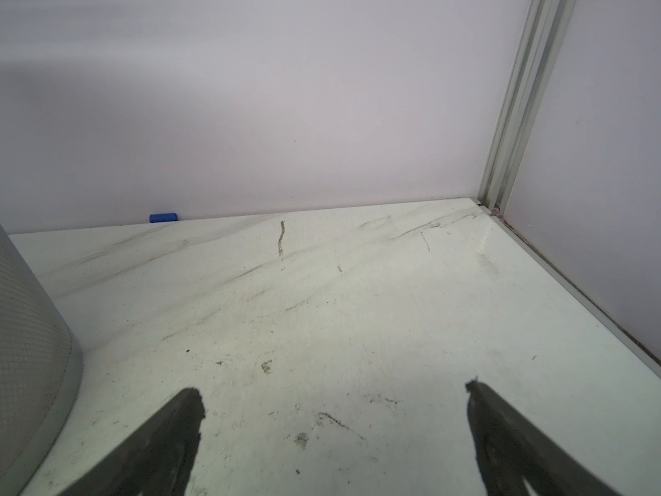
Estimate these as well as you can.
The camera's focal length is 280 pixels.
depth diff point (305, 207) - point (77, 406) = 9.3 inches.
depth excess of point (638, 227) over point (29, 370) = 4.1 inches.
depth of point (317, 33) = 12.3 inches.
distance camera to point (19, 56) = 11.6 inches.
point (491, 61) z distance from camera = 13.8 inches.
